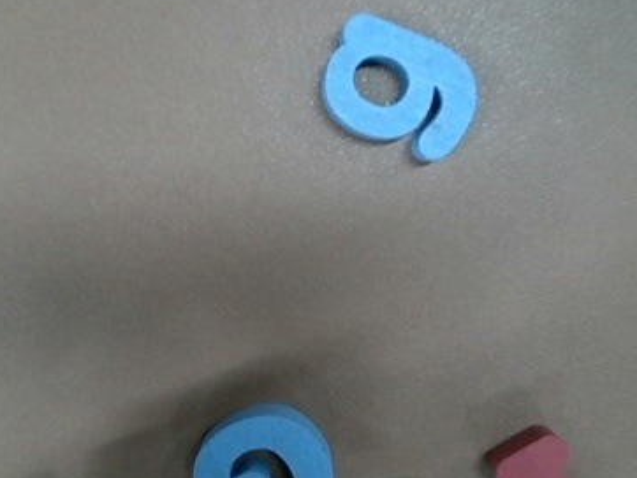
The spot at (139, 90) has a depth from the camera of 15.2 cm.
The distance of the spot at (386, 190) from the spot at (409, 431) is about 5.7 cm.
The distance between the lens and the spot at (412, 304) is 15.8 cm.
